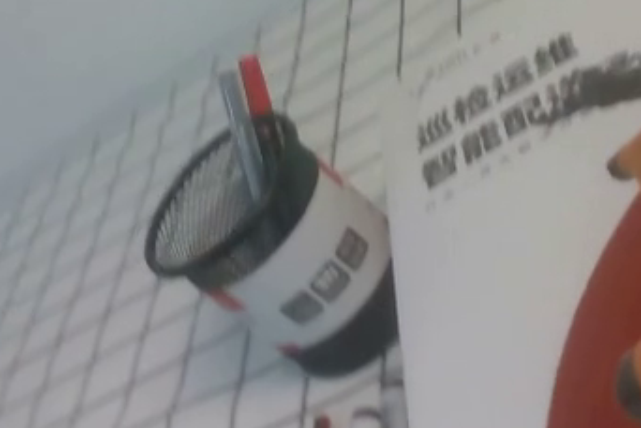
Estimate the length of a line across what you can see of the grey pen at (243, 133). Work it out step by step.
Real span: about 6.0 cm
Opposite edges: (225, 70), (262, 198)
Span in the image = sqrt((262 - 225)^2 + (198 - 70)^2) = 133 px
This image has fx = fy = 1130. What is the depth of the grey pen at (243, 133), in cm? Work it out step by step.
Depth = focal length * real span / span in the image = 1130 * 6.0 / 133 = 51.0 cm
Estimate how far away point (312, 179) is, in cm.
48.9
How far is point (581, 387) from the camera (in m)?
0.327
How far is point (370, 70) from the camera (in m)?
0.693
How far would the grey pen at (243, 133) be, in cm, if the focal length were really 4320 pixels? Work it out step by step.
Depth = focal length * real span / span in the image = 4320 * 6.0 / 133 = 194.9 cm
